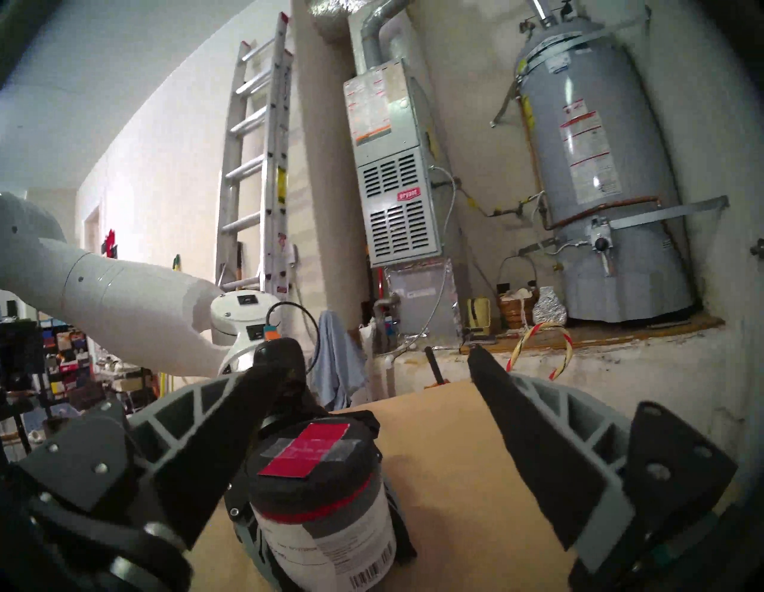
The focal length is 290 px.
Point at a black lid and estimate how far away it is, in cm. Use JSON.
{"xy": [332, 482], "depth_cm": 11.4}
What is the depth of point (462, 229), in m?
1.899
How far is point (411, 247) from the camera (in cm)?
135.1
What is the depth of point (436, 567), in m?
0.140
